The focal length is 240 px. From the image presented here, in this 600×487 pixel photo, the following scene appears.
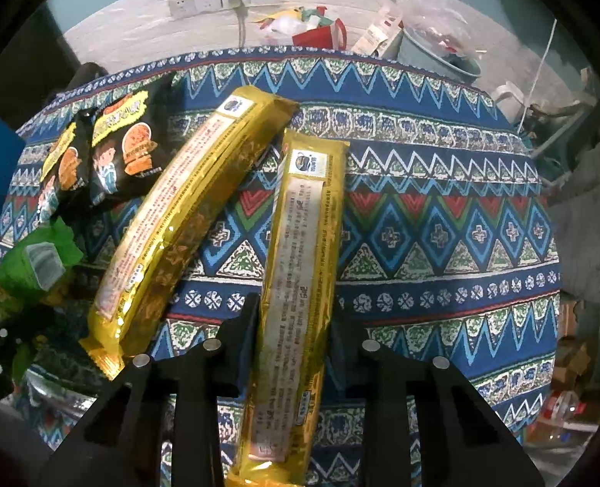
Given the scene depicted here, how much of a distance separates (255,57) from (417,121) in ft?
0.481

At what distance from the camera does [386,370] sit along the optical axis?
6.4 cm

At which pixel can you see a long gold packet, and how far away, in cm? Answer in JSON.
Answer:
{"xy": [302, 262], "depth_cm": 10.5}

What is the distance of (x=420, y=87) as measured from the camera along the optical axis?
0.157 m

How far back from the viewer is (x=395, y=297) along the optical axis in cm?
13.4

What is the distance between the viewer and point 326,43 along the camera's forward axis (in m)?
0.411

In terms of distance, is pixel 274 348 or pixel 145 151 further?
pixel 145 151

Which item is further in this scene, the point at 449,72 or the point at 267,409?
the point at 449,72

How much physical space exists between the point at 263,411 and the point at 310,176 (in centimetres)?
11.3

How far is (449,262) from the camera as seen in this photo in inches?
5.36

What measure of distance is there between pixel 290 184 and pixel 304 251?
3.4 cm

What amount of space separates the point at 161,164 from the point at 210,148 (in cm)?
4.2

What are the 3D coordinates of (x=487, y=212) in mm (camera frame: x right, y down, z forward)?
(145, -23, 140)

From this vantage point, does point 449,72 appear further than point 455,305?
Yes

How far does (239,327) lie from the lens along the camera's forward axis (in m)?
0.088

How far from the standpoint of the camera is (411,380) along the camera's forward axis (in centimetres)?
6.2

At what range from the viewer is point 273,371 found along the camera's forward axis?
0.293 ft

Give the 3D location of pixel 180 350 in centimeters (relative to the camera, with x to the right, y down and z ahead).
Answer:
(-7.2, 6.5, 12.1)
